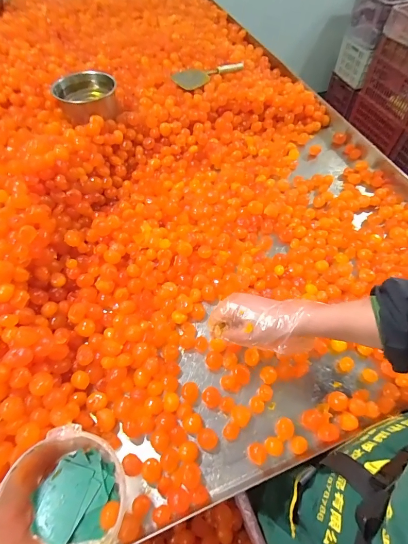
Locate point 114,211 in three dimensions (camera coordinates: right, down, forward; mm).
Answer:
(-196, -132, 681)

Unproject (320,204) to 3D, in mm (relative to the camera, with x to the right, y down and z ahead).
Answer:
(281, -162, 747)

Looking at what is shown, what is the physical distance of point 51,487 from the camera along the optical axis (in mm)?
434

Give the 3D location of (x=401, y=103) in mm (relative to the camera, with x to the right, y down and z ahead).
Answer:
(1160, -993, 1826)

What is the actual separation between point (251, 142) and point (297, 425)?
0.702 metres

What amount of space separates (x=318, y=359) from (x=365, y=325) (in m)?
0.185

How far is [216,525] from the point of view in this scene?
57.8 cm

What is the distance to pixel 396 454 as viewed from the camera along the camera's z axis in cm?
33.8

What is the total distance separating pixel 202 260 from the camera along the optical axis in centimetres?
64.3

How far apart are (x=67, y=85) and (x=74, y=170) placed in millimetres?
263

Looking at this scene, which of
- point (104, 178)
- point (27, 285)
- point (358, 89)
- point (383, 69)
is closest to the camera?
point (27, 285)

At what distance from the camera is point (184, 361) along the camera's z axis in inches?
21.84

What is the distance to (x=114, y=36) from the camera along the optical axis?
101.7 cm

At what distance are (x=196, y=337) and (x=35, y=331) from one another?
10.52 inches

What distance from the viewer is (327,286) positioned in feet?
2.046

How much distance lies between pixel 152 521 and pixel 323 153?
88.9 centimetres

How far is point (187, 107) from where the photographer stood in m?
0.842

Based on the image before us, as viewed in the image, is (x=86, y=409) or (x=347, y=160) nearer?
(x=86, y=409)

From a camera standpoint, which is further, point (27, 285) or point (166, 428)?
point (27, 285)

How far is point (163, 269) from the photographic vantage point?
0.627 m

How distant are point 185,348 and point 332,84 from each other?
2.440 metres

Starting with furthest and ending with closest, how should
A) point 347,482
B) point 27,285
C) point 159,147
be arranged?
1. point 159,147
2. point 27,285
3. point 347,482

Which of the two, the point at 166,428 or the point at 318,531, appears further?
the point at 166,428
